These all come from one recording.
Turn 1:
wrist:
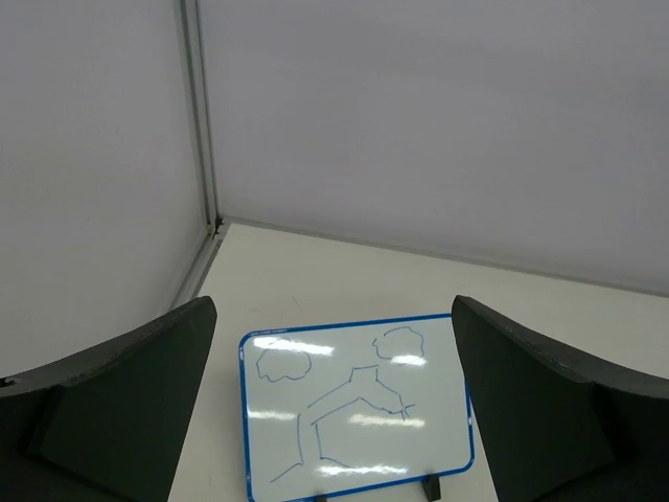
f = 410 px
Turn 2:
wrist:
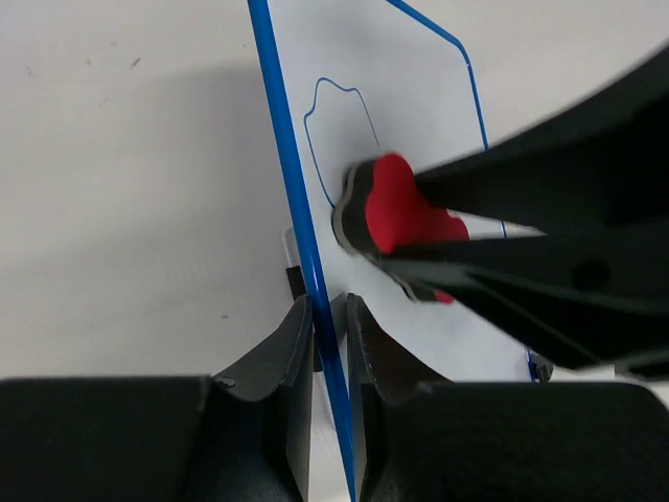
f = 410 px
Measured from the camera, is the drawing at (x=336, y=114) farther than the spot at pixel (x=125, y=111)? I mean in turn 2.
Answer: No
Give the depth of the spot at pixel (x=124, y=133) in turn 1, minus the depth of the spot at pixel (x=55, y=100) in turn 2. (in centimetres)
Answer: 26
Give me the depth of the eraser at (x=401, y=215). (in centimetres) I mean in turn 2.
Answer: 16
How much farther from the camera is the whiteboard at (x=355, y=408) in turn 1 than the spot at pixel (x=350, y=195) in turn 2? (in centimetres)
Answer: 36
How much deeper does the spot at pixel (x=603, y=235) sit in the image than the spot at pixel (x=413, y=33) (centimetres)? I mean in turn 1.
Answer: 20
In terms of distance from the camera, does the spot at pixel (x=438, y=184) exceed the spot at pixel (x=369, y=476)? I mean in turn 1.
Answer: Yes
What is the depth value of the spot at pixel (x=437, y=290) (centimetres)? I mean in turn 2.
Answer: 16
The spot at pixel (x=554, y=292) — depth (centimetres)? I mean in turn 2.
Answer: 10
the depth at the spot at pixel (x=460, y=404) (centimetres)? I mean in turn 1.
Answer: 55
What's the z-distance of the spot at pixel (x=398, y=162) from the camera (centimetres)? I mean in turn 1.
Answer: 76
